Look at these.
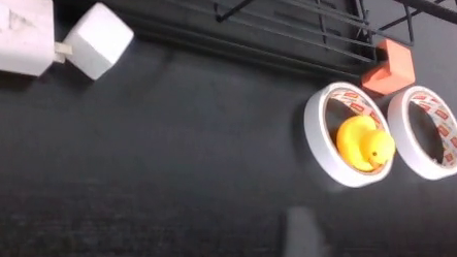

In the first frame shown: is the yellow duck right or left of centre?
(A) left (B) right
B
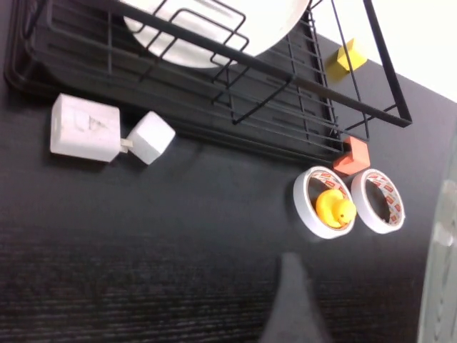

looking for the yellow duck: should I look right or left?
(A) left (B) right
B
